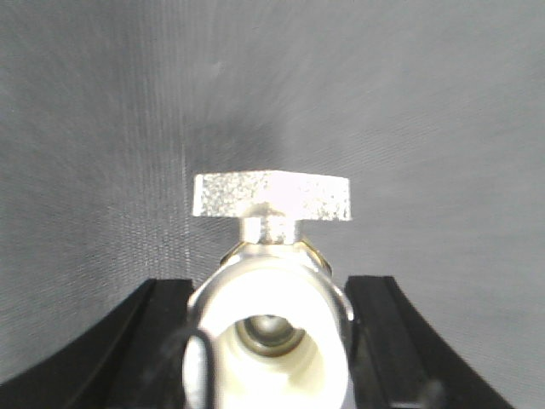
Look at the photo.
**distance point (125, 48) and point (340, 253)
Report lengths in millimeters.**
roughly 139 millimeters

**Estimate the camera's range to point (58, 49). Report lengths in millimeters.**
Roughly 188 millimeters.

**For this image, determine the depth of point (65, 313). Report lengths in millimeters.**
It's roughly 200 millimeters from the lens.

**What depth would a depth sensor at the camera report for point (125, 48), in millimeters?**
Looks like 190 millimeters.

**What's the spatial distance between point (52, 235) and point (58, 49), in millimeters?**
Roughly 84 millimeters.

